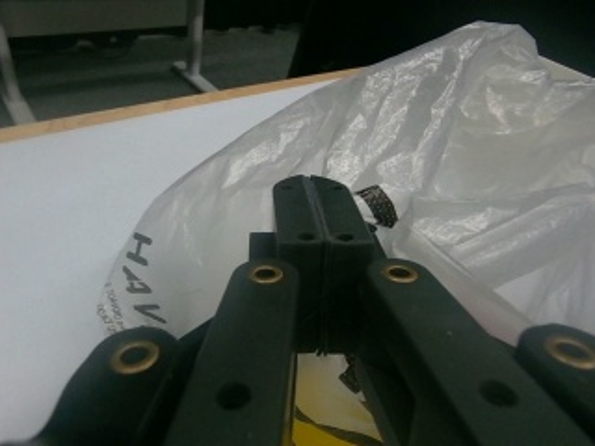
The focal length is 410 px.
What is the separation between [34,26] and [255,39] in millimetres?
1307

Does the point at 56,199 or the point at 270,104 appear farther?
the point at 270,104

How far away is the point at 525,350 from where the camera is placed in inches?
2.43

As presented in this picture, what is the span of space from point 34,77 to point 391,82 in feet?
6.21

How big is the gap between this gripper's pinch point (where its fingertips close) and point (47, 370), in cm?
17.6

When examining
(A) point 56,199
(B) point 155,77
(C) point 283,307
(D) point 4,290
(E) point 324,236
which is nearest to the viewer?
(C) point 283,307

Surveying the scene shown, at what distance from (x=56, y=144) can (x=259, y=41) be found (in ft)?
7.67

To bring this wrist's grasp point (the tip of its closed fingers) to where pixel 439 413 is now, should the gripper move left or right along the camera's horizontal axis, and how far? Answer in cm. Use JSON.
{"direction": "right", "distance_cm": 1.8}

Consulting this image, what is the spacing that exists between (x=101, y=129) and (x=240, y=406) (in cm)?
36.6

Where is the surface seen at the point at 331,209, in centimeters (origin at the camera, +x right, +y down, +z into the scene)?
(0.9, -0.4, 10.4)

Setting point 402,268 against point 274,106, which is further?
point 274,106

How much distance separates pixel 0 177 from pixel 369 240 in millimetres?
311

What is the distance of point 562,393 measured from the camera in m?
0.06

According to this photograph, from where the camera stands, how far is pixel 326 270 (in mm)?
89

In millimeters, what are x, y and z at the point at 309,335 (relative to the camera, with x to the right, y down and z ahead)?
(3, 26, 92)

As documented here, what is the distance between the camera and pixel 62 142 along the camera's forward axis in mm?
333

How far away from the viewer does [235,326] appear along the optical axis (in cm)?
6.4

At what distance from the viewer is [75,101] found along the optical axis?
1560 mm

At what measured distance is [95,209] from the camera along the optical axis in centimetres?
28.8

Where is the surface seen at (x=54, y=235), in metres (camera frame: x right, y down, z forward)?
(-0.162, 0.008, 0.262)

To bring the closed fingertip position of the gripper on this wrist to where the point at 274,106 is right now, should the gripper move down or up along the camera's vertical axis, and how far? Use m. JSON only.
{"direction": "up", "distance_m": 0.129}

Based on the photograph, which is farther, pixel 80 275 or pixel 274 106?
pixel 274 106

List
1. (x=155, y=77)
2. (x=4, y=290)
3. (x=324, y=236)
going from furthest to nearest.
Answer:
1. (x=155, y=77)
2. (x=4, y=290)
3. (x=324, y=236)

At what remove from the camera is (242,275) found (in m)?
0.08

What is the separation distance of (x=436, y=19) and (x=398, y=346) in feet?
4.63

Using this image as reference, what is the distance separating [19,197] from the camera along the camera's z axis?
0.28 metres

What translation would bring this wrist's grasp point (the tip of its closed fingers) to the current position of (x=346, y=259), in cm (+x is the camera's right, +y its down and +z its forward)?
(1.0, 1.2, -2.1)
